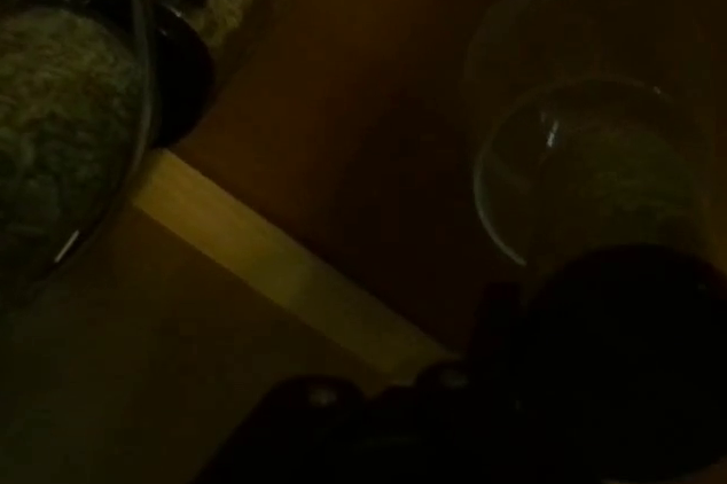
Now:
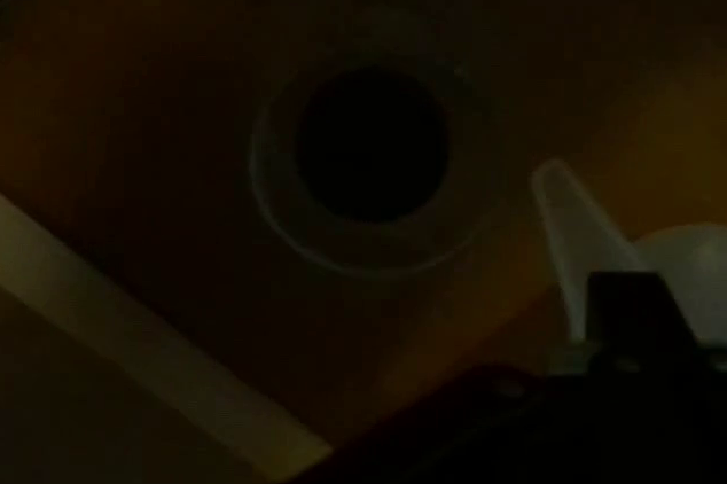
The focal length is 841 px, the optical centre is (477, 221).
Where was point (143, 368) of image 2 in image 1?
[374, 355]
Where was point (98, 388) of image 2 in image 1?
[339, 376]
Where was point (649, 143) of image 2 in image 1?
out of view
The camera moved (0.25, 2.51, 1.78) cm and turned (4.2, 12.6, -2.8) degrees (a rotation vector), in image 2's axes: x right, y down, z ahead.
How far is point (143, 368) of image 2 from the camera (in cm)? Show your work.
In image 1: (374, 355)
Lens distortion: small
Corrected for the turn = (374, 355) rotated by (-4.2, -12.6, 2.8) degrees = (166, 418)
Parallax in y = 418 - 368 = 50 px
Pixels from centre = 418 - 221 = 197 px
Depth = (focal length × move down - pixels from centre × move ahead) / parallax = (841 × 2.51 - 197 × 1.78) / 50 = (2110.91 - 350.66) / 50 = 1760.25 / 50 = 35.2 cm
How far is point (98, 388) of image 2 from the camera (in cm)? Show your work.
In image 1: (339, 376)
Lens distortion: small
Corrected for the turn = (339, 376) rotated by (-4.2, -12.6, 2.8) degrees = (125, 441)
Parallax in y = 441 - 388 = 53 px
Pixels from centre = 441 - 221 = 220 px
Depth = (focal length × move down - pixels from centre × move ahead) / parallax = (841 × 2.51 - 220 × 1.78) / 53 = (2110.91 - 391.6) / 53 = 1719.31 / 53 = 32.4 cm
